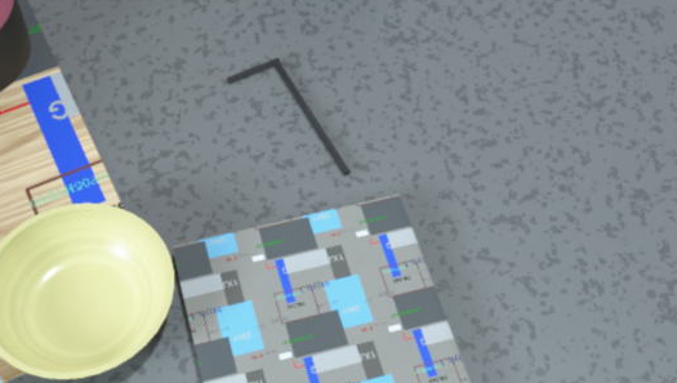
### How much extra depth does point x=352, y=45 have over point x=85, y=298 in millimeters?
95 millimeters

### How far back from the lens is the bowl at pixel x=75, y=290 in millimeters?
476 millimeters

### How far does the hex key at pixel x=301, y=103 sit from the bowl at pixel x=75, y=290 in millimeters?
158 millimeters

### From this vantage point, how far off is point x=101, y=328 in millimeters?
466 millimeters

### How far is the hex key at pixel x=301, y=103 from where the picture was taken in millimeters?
542 millimeters

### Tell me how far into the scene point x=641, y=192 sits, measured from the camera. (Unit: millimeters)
521 millimeters

